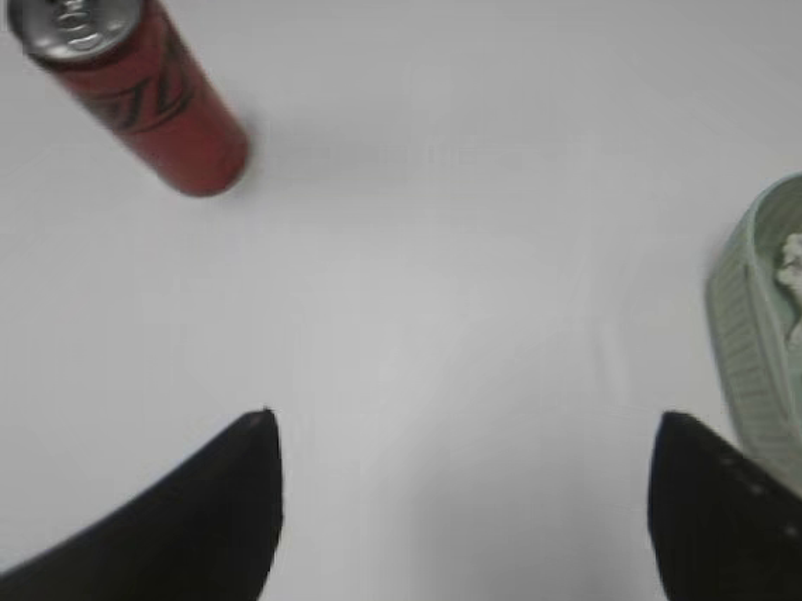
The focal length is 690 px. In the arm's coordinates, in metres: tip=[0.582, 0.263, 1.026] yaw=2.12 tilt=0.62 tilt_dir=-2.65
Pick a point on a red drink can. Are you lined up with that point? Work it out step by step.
Red drink can: at (86, 20)
Going straight down, the gripper lands at: (437, 457)
Gap right in the picture ≈ -0.134 m
Gap up in the picture ≈ 0.157 m
Picture right, in the arm's axes = (cos(yaw), sin(yaw)) = (cos(2.12), sin(2.12)) = (-0.522, 0.853)
Picture up, in the arm's axes = (-sin(yaw), cos(yaw)) = (-0.853, -0.522)
Move = gap right × picture right + gap up × picture up = -0.134 × (-0.522, 0.853) + 0.157 × (-0.853, -0.522) = (-0.064, -0.196) m
Target = tip + move = (0.582, 0.263) + (-0.064, -0.196) = (0.518, 0.067) m
Length of the move = √((-0.064)² + (-0.196)²) = 0.206 m
Lined up (within 0.02 m)? 0.206 ≥ 0.02, so no
